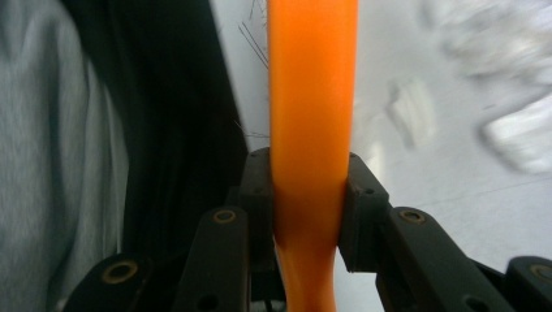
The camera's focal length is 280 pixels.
Estimate how far from the lens the surface at x=232, y=73 is. Measure in centimeters. Round it. Spell it out.
Answer:
Twenty centimetres
What's the additional depth of the surface at x=245, y=141 compared with the surface at x=211, y=287? Measure in centimeters. Round it. Spell it out.
Answer:
Fifteen centimetres
camera distance: the surface at x=146, y=207 less than the surface at x=518, y=82? (yes/no)
Answer:
No
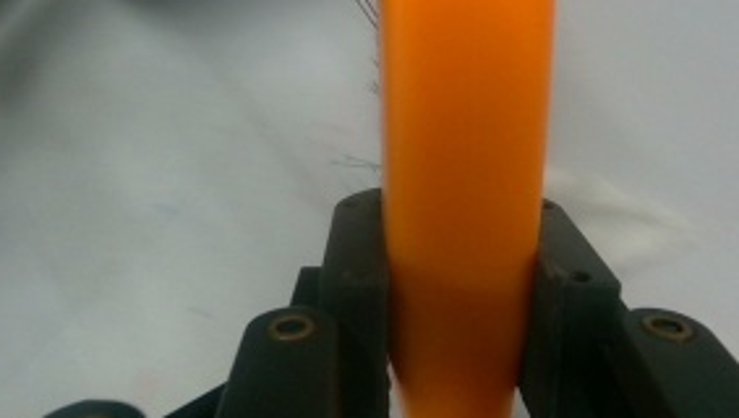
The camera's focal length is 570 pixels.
Estimate how far from the lens the surface at x=69, y=77 is. Measure in centimeters. Round it. Spell it out.
Answer:
Twenty-one centimetres
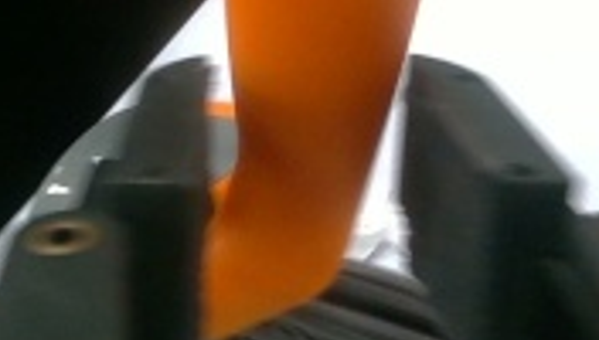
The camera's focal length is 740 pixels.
Estimate how far from the lens the surface at x=76, y=15 is. Measure in centimeters. Round it. Spell it out.
Answer:
One hundred four centimetres
